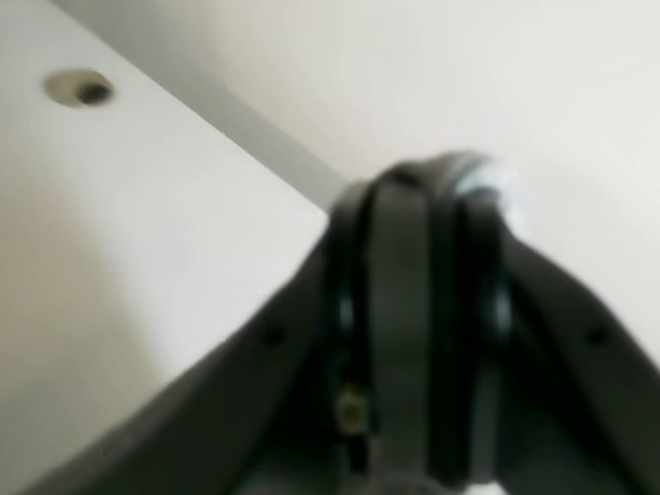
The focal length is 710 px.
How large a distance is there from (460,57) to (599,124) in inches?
6.01

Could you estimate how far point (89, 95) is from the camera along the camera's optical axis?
0.793 m

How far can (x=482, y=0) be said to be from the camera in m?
0.640

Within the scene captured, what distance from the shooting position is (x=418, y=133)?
74.3 cm

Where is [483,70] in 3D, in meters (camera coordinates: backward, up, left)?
(-0.663, 0.166, -0.147)

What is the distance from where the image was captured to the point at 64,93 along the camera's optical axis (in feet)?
2.577

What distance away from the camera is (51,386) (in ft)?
1.800

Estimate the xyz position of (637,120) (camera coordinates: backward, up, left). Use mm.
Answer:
(-575, 108, -260)

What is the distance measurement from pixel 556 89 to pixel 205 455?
61.0 cm

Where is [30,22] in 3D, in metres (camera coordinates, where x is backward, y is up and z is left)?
(-0.859, 0.249, 0.326)

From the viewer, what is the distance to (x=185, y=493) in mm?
64

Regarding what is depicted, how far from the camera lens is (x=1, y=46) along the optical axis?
81.7cm

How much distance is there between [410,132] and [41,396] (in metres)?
0.422

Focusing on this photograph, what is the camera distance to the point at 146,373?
56.9 centimetres

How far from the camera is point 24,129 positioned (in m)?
0.734
